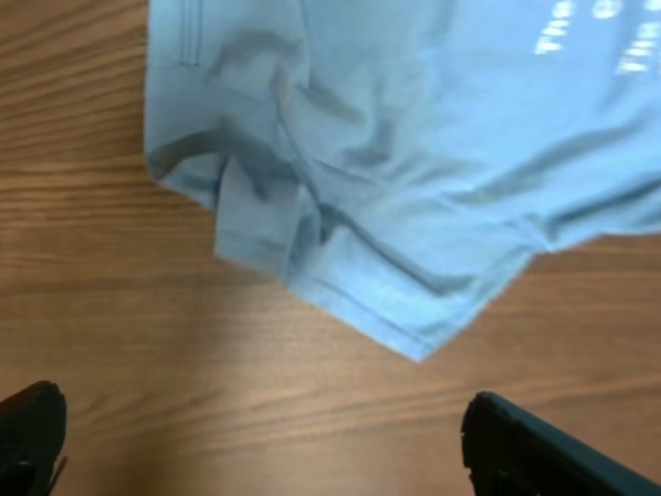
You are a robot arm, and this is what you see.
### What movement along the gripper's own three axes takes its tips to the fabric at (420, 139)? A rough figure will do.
79 millimetres to the right, 22 millimetres up and 159 millimetres forward to reach the fabric.

